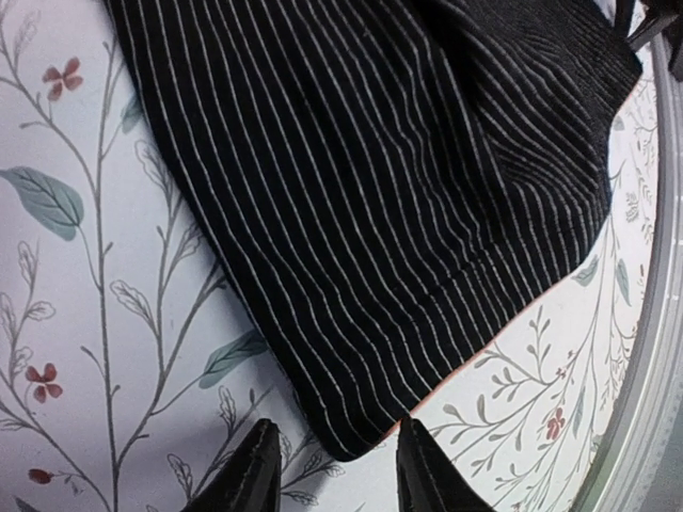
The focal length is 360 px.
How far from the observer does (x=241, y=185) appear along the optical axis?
0.093 meters

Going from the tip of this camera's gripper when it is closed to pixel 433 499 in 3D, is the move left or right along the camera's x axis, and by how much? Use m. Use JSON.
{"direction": "right", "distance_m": 0.018}

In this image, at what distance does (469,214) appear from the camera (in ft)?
0.379

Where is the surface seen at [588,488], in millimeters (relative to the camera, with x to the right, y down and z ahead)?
(165, 156, 165)

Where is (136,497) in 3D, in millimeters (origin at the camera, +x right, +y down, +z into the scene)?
(-61, 74, 80)

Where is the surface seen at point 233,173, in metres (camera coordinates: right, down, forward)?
(-0.028, -0.021, 0.092)

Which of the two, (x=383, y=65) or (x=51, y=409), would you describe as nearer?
(x=51, y=409)

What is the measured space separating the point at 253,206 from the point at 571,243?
4.51 inches

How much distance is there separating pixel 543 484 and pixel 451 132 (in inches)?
6.94

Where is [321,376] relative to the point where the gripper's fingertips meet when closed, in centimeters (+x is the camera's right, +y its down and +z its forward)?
(-0.5, -1.7, 0.3)

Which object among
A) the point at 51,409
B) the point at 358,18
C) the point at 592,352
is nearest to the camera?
the point at 51,409

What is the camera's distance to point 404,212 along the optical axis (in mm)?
108

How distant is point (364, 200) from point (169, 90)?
6.4cm

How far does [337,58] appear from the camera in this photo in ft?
0.327

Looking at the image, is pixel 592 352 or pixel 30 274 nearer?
pixel 30 274

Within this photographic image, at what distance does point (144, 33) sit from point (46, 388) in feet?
0.346

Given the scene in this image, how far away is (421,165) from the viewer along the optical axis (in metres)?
0.110

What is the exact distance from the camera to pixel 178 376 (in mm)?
88

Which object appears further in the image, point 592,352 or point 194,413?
point 592,352

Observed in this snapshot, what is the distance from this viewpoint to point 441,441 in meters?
0.117

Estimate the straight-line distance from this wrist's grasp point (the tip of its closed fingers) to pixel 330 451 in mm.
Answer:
8

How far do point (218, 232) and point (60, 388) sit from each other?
6.5cm

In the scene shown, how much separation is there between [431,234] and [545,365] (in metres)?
0.088

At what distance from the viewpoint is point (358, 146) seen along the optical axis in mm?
102

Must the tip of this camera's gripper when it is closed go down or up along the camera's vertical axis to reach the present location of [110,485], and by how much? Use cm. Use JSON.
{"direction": "down", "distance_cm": 1.8}

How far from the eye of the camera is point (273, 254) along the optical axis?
9.6 centimetres

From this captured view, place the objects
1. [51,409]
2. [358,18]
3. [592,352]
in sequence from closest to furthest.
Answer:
[51,409] < [358,18] < [592,352]
